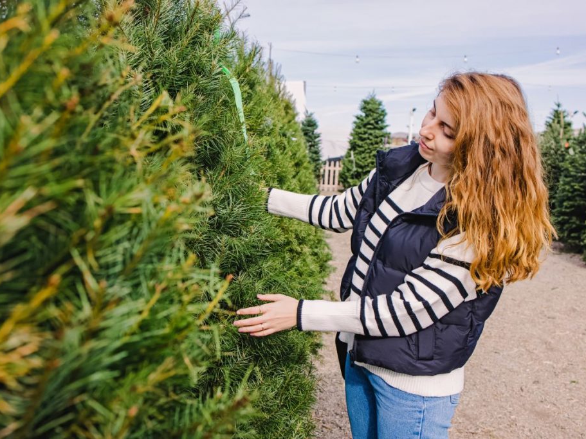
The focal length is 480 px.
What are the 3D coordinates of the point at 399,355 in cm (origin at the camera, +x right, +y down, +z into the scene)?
(40, 51, 182)

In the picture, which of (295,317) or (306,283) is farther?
(306,283)

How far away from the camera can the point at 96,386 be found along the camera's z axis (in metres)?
0.69

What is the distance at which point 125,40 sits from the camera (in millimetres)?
1270

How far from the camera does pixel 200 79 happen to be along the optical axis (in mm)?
1612

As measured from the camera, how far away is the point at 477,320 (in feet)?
6.04

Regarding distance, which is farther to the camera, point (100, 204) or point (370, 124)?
point (370, 124)

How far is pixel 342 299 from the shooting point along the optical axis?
216 cm

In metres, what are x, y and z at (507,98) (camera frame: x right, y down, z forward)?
(0.78, -0.44, 1.78)

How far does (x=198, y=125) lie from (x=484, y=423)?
13.1 ft

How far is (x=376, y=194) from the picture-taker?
2.04m

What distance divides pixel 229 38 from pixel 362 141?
17.9 meters

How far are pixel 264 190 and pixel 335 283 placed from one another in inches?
241

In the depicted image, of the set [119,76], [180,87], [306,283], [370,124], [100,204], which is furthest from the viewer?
[370,124]

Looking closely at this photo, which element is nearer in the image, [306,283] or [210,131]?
[210,131]

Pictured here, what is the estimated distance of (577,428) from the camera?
14.1 feet

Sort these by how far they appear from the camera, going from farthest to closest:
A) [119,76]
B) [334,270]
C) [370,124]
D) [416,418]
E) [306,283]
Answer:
[370,124], [334,270], [306,283], [416,418], [119,76]

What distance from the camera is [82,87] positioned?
751 mm

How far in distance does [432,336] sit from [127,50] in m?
1.42

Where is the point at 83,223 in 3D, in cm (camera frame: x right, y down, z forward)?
(-29, 1, 66)

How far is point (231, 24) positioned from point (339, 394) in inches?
144

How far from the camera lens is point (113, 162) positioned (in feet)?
2.45

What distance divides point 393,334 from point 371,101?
18.7 m
